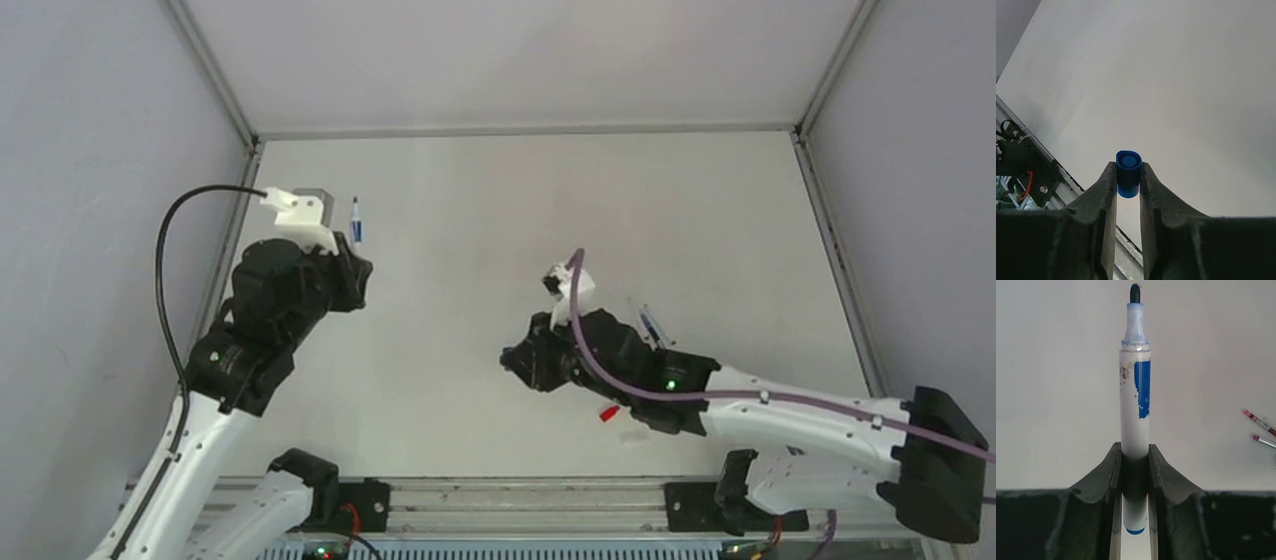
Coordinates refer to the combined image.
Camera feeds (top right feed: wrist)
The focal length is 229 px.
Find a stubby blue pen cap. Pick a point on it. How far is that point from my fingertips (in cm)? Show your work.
Where the fingertips would meet: pixel (1129, 165), depth ≈ 14.9 cm
Stubby blue pen cap: pixel (1128, 174), depth ≈ 13.5 cm
Forward = object depth − fingertip depth = 13.5 − 14.9 = -1.4 cm
Right of the fingertips ≈ 0.0 cm
Down from the fingertips ≈ 0.3 cm
Total distance = √(forward² + right² + down²) = √((-1.4)² + 0.0² + 0.3²) = 1.4 cm
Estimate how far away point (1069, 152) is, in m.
0.403
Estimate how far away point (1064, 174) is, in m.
0.400
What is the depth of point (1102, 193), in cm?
9.4
